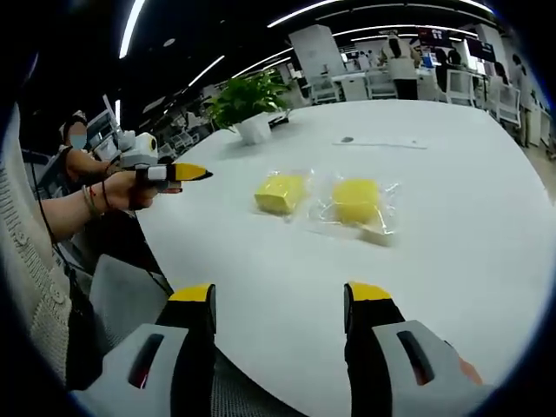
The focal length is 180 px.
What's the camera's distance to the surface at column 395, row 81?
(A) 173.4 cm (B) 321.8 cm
(A)
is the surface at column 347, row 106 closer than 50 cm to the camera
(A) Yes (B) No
(B)
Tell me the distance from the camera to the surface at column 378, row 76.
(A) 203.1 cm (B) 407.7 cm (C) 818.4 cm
(A)
